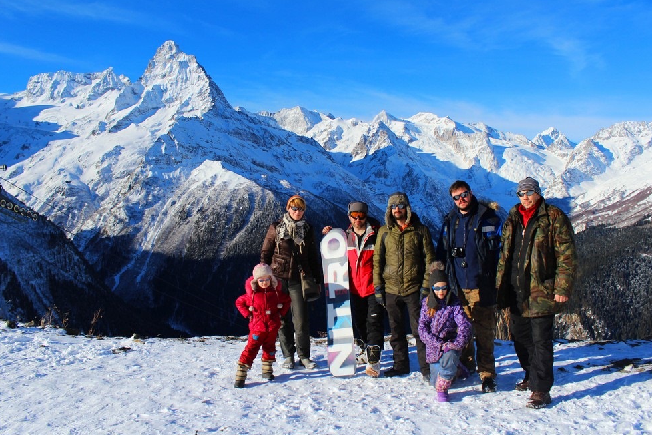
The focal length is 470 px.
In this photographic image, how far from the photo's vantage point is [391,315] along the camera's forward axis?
25.5ft

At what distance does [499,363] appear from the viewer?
8897 mm

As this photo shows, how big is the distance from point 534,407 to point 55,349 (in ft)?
29.1

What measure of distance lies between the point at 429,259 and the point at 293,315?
9.46ft

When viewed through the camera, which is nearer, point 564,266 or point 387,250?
point 564,266

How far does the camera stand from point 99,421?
627cm

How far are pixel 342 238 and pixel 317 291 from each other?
1111 millimetres

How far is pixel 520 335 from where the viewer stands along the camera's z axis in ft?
23.9

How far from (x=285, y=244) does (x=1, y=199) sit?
28299mm

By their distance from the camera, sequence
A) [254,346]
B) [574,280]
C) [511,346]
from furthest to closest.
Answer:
1. [511,346]
2. [254,346]
3. [574,280]

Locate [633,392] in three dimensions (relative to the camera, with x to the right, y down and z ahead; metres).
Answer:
(4.32, 2.46, 6.67)

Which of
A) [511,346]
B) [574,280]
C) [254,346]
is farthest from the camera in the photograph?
[511,346]

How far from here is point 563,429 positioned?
18.6 ft

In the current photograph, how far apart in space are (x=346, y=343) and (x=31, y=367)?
18.7 feet

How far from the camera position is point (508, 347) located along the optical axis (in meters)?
10.1

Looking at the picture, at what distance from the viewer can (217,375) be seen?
8348 millimetres

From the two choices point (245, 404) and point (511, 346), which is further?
point (511, 346)

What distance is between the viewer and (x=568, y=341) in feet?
35.6

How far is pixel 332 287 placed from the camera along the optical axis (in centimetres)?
865

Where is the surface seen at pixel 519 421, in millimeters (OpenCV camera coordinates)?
(2428, 2569, 5953)

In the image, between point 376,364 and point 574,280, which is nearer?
point 574,280

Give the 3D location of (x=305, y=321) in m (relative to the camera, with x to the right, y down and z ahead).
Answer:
(-0.38, 1.96, 8.91)

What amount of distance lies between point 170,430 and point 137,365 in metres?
3.42
